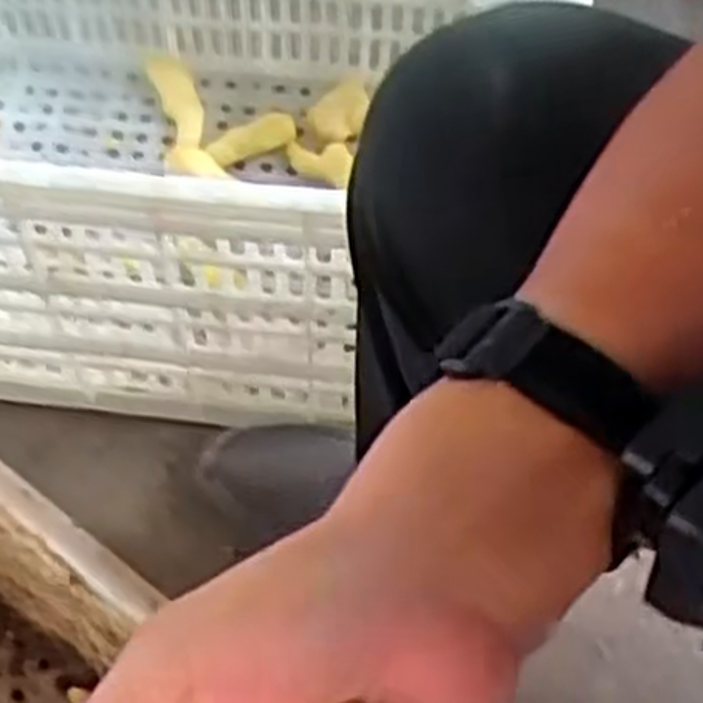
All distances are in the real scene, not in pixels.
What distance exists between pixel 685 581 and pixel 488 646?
0.160ft

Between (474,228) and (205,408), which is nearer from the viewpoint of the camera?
(474,228)

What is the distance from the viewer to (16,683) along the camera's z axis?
0.743 meters

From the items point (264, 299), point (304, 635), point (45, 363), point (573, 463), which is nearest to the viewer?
point (304, 635)

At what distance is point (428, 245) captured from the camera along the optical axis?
421 mm

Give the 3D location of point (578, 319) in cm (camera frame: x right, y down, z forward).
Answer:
(5.8, -0.8, 30.8)

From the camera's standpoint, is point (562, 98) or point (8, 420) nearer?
point (562, 98)

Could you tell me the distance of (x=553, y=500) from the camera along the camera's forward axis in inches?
11.68

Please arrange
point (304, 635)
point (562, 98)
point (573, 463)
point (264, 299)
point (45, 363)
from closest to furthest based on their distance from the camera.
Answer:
point (304, 635), point (573, 463), point (562, 98), point (264, 299), point (45, 363)

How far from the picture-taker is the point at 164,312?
2.354ft

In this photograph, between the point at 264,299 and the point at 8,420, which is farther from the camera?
the point at 8,420

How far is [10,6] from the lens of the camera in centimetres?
95.3

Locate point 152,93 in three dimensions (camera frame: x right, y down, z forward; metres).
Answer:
(-0.167, -0.215, 0.980)

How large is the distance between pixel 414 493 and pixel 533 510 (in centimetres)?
3.1

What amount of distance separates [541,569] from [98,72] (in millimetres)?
790

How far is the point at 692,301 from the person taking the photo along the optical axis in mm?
305

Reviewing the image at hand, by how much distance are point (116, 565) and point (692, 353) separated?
28.7 cm

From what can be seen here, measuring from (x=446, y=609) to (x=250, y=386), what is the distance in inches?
21.56

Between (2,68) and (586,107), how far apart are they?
2.297ft

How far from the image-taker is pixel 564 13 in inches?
15.46

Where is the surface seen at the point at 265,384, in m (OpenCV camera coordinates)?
(-0.060, 0.023, 0.805)

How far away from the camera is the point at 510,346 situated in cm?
30.4

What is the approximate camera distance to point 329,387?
790 millimetres
